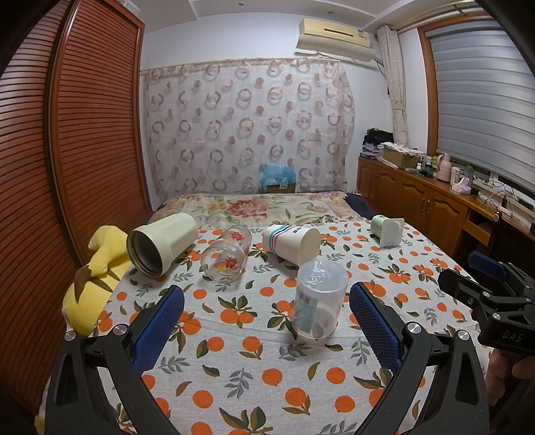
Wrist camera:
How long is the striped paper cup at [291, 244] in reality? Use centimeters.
10.3

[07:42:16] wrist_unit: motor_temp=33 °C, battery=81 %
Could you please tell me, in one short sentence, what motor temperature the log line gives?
The log line gives a motor temperature of 33 °C.

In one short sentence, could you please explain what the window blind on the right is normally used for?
It is normally used to block sunlight and give privacy.

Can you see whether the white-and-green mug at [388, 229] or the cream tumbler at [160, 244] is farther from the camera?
white-and-green mug

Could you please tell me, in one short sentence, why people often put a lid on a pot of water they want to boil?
A lid keeps the heat in, so the water boils sooner.

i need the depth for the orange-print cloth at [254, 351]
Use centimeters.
20.6

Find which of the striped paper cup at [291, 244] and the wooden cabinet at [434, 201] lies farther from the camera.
wooden cabinet

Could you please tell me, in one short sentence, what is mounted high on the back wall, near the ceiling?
It is an air conditioner.

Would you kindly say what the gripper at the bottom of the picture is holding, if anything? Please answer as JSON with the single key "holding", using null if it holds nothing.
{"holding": null}

